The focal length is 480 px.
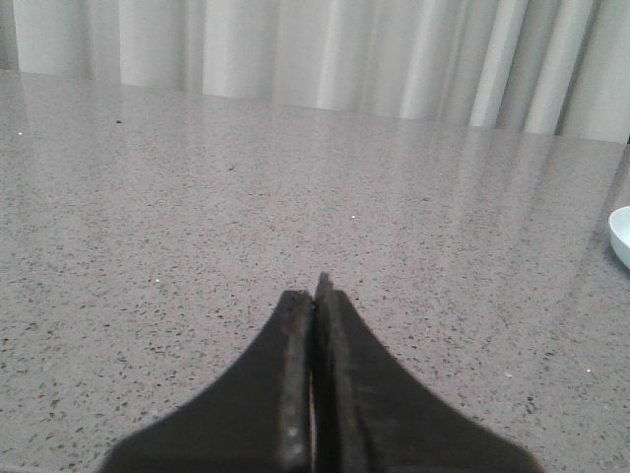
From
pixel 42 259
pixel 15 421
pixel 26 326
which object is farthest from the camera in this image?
pixel 42 259

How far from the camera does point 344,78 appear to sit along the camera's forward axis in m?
0.739

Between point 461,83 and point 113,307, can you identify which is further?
point 461,83

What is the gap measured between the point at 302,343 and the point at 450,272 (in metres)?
0.243

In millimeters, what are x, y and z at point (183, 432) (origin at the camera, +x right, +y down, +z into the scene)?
(-17, 28, 62)

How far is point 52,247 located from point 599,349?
1.036ft

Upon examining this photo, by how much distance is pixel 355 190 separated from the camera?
0.437 meters

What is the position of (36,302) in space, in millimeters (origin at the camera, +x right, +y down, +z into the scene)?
(-140, 44, 245)

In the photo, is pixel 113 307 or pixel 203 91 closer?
pixel 113 307

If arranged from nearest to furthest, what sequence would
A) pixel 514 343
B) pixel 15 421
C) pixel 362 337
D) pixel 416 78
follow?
pixel 362 337 → pixel 15 421 → pixel 514 343 → pixel 416 78

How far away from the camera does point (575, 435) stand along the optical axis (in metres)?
0.203

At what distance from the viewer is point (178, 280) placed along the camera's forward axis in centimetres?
27.5

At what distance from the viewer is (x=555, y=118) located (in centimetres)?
75.1

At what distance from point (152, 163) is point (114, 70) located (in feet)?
1.244

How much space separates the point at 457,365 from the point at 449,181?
11.12 inches

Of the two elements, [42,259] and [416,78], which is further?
[416,78]

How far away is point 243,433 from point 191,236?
27.3 cm

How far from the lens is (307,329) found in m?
0.101

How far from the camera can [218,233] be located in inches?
13.10

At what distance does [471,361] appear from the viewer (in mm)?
239

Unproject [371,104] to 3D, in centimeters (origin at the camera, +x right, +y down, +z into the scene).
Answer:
(8.8, -17.4, 76.7)

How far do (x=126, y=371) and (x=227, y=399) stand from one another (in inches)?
6.29

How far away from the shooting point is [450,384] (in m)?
0.222
